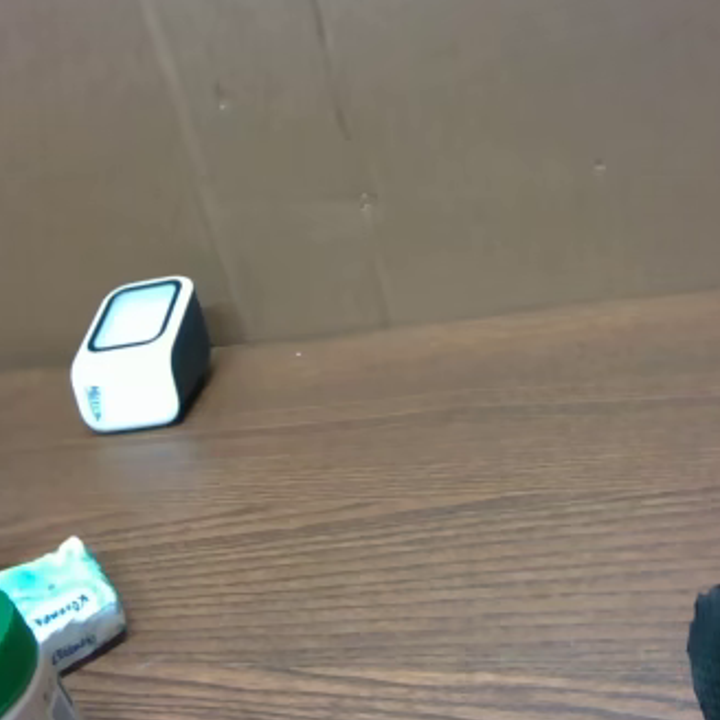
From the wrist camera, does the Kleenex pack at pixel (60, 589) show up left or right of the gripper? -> Left
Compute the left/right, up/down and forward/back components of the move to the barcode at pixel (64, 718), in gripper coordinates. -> Left 11.9 cm; down 18.3 cm; forward 12.9 cm
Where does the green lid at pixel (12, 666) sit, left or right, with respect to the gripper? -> Left
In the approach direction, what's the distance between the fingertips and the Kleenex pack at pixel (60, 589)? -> 21.6 cm
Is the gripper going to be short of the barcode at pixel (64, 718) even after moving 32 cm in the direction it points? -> No
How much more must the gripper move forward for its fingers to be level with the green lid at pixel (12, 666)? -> 11.8 cm
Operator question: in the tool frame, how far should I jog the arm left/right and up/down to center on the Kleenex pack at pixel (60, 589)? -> Left 15.6 cm; down 19.5 cm
